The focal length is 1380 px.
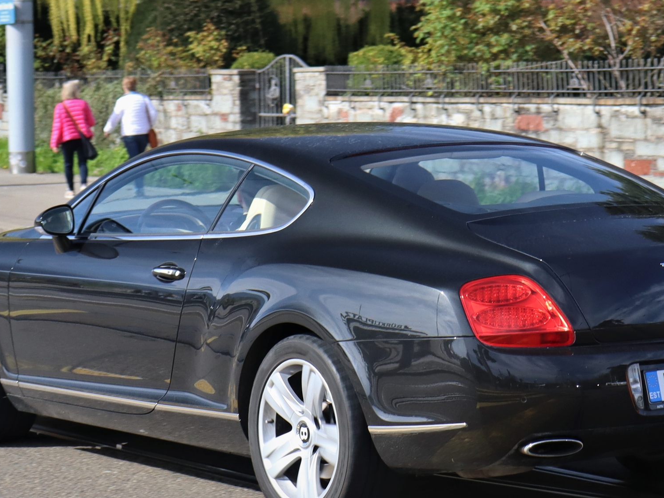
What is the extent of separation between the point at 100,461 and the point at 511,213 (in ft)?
7.65

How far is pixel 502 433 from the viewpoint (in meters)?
4.44

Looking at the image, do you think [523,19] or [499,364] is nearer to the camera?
[499,364]

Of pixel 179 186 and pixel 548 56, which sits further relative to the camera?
pixel 548 56

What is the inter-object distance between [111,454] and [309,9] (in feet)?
80.4

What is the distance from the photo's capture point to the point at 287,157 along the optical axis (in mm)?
5417

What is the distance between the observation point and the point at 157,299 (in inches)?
215

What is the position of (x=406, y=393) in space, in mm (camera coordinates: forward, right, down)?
(4554, 245, 478)

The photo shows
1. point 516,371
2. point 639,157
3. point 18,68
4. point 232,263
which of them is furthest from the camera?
point 18,68

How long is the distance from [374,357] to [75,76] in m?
24.7

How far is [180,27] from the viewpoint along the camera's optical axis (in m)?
26.2

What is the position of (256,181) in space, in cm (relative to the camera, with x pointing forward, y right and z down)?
(546, -30, -27)

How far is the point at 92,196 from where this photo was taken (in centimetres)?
625

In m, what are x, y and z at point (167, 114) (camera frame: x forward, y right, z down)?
(25.38, -3.02, -2.47)

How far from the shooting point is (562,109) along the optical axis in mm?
17015

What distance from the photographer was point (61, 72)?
29544mm

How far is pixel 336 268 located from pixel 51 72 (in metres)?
26.2

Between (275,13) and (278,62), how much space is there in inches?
166

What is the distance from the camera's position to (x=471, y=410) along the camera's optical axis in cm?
444

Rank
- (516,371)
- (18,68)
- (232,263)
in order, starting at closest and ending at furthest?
(516,371)
(232,263)
(18,68)

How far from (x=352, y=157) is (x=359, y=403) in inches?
43.3

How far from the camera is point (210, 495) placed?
18.0ft

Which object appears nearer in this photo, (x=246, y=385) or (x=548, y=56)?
(x=246, y=385)
